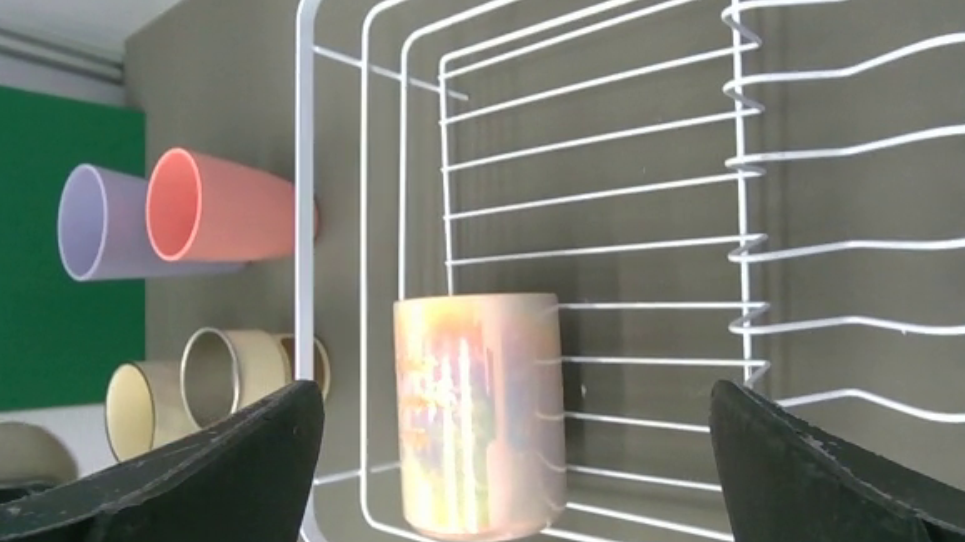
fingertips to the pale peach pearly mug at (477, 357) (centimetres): 15.2
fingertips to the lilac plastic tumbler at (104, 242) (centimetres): 44.5
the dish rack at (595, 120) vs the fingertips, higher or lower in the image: higher
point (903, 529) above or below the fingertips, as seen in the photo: below
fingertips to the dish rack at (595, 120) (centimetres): 26.4
